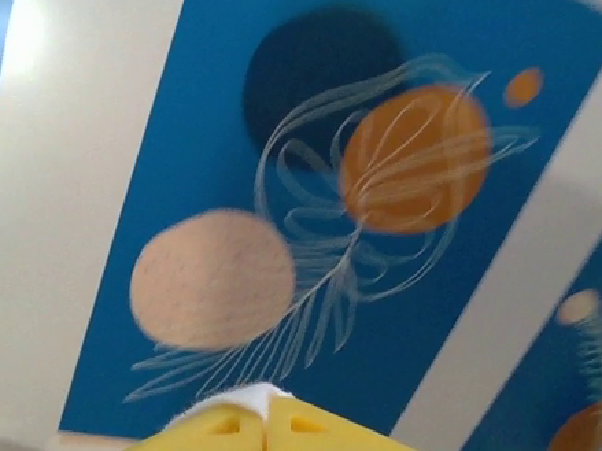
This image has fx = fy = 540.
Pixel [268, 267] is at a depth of 55.9 cm.
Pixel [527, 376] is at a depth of 73.9 cm.
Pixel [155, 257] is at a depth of 51.9 cm.
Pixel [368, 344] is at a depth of 64.2 cm.
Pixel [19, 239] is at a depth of 47.5 cm.
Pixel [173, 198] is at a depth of 49.8 cm.
